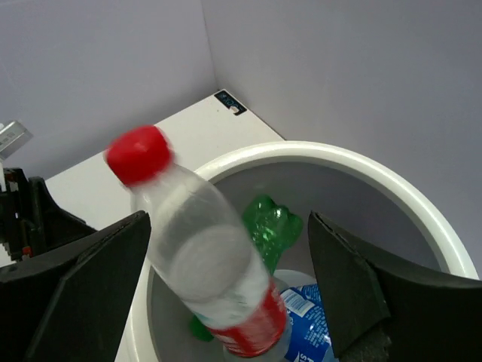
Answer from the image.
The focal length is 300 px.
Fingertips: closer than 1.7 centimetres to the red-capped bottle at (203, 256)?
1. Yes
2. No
2.
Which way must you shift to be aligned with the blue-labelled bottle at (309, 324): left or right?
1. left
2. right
2.
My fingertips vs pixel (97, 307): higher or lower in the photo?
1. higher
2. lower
1.
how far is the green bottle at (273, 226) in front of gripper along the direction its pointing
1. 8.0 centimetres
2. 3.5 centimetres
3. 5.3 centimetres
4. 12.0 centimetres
1.
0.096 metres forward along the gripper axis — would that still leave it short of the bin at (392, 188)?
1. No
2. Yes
1.
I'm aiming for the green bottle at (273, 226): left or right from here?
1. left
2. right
2.
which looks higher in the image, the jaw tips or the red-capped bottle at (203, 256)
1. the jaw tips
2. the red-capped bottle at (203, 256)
1.
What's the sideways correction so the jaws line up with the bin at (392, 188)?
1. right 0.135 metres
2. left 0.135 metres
1.
